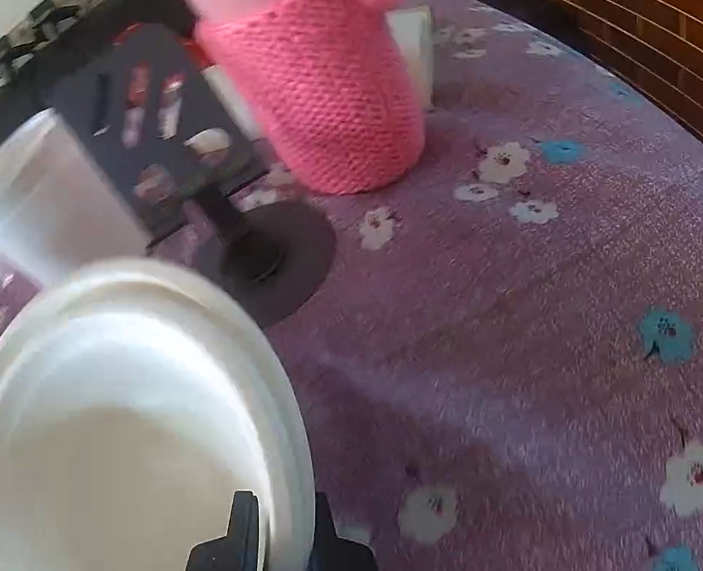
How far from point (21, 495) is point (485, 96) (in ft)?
0.97

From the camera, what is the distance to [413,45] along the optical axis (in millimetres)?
281

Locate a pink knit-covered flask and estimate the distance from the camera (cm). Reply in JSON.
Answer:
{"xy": [317, 81], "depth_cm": 16.8}

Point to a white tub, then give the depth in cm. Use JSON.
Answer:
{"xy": [46, 206], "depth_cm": 19.5}

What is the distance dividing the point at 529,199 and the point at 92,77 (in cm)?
18.5

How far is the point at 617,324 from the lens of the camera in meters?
0.14

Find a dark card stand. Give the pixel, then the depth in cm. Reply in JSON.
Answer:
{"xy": [178, 125], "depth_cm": 16.4}

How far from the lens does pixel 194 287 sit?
0.11 m

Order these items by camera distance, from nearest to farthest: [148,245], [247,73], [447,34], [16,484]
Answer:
[16,484] → [247,73] → [148,245] → [447,34]

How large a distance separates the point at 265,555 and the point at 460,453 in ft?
0.25

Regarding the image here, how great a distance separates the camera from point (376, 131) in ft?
0.64

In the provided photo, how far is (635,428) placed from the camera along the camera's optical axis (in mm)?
123

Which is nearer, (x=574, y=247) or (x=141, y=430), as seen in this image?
(x=141, y=430)

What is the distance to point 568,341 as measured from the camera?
14.7cm

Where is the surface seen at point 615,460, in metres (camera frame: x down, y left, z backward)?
(0.049, -0.088, -0.120)

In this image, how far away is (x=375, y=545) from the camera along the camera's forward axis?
0.13 m

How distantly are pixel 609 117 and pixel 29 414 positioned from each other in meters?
0.30

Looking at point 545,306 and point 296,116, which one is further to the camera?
point 296,116

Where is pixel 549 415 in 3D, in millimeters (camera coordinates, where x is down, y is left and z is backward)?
(39, -67, -135)

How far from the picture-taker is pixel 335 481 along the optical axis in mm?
142
